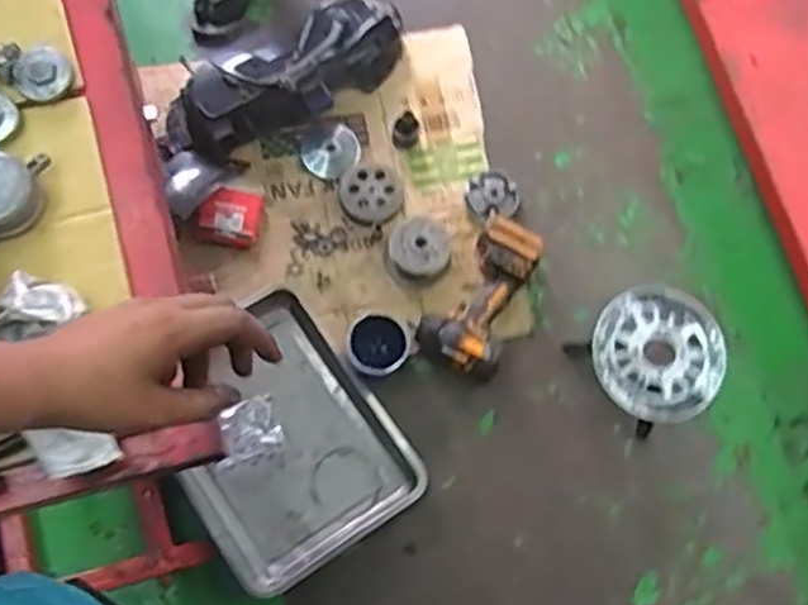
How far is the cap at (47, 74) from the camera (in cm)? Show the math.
Edge pixels: (11, 74), (75, 74)
Real span ≈ 6.1 cm
Span in pixels = 75 − 11 = 64 px
Focal length ≈ 820 px
Distance from the camera = focal length × real span ÷ span in pixels = 820 × 6.1 ÷ 64 = 78.2 cm
